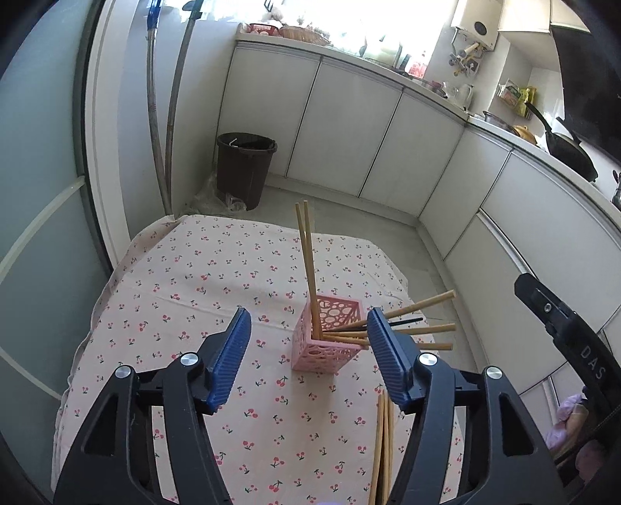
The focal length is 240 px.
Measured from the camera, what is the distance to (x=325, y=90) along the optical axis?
0.894 m

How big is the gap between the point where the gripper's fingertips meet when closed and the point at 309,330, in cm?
14.2

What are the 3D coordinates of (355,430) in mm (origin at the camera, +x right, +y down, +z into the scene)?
(63, 247, 264)

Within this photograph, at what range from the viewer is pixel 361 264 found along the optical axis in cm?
53.5

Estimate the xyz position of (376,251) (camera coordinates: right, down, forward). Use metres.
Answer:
(0.166, -0.007, 0.589)

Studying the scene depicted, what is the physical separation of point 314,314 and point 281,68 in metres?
1.053

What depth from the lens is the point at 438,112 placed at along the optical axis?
0.917 meters

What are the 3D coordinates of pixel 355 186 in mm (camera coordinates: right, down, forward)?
(238, -356, 1224)

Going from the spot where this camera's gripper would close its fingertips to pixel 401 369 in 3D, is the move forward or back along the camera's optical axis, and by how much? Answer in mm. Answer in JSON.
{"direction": "back", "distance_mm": 60}

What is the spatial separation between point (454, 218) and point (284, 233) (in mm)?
899

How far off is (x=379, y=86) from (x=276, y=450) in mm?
1248

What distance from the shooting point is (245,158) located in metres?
0.837

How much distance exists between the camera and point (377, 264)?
0.548 meters

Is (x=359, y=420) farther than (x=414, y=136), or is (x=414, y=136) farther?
(x=414, y=136)

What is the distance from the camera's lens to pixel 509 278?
0.636 metres

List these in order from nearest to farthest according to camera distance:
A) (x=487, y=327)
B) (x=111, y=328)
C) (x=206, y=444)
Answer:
(x=206, y=444) < (x=111, y=328) < (x=487, y=327)

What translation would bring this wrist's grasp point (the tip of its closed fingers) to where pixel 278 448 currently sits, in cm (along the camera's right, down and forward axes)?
(-3.9, 20.8, 9.3)

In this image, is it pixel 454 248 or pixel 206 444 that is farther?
pixel 454 248

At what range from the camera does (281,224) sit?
1036 mm

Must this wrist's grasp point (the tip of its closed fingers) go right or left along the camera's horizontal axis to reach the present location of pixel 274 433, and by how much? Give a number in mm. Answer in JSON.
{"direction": "left", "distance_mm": 45}

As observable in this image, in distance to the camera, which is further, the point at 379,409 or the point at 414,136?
the point at 414,136

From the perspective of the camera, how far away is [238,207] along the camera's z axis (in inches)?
36.14

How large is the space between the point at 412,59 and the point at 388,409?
1872 millimetres

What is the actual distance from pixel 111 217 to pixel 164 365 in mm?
260

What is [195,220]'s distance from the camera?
50.1 centimetres

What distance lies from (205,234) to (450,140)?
122.9cm

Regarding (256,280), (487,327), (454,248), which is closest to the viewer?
(256,280)
